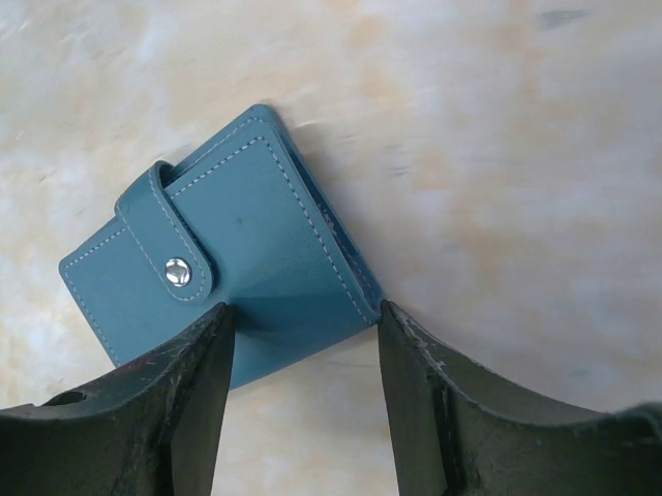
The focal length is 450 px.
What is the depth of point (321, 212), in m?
0.142
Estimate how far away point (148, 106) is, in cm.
16.0
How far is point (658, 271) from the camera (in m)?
0.123
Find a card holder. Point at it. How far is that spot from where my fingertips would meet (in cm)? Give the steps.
Where the fingertips would meet: at (306, 313), depth ≈ 14.9 cm
Card holder: at (226, 233), depth ≈ 13.8 cm
Ahead = object depth − fingertip depth = 13.8 − 14.9 = -1.1 cm
Right of the fingertips ≈ -2.5 cm
Down from the fingertips ≈ -2.6 cm
Straight-line distance = √(ahead² + right² + down²) = √((-1.1)² + (-2.5)² + (-2.6)²) = 3.8 cm
